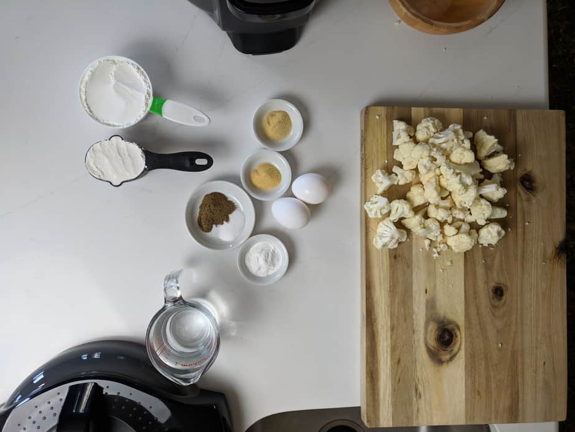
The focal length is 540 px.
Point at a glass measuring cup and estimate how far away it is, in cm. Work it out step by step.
Position in the image: (182, 336)
Endpoints: (175, 271), (186, 384)
Size in pixels = √((186 - 175)² + (384 - 271)²) = 114 px
Real size ≈ 15.3 cm
Distance from the camera = focal length × real size / size in pixels = 540 × 15.3 / 114 = 72.5 cm
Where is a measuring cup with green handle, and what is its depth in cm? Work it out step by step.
Position in the image: (137, 88)
Endpoints: (82, 75), (209, 123)
Size in pixels = √((209 - 82)² + (123 - 75)²) = 136 px
Real size ≈ 18.2 cm
Distance from the camera = focal length × real size / size in pixels = 540 × 18.2 / 136 = 72.3 cm
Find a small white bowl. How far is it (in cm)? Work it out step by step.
Position in the image: (211, 235)
Endpoints: (193, 239), (244, 192)
Size in pixels = √((244 - 193)² + (239 - 192)²) = 69 px
Real size ≈ 9.7 cm
Distance from the camera = focal length × real size / size in pixels = 540 × 9.7 / 69 = 75.9 cm
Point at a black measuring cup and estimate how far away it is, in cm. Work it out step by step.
Position in the image: (161, 161)
Endpoints: (84, 162), (212, 161)
Size in pixels = √((212 - 84)² + (162 - 161)²) = 128 px
Real size ≈ 17.3 cm
Distance from the camera = focal length × real size / size in pixels = 540 × 17.3 / 128 = 73.0 cm
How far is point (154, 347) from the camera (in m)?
0.71
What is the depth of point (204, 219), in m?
0.74
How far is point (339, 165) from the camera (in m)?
0.76
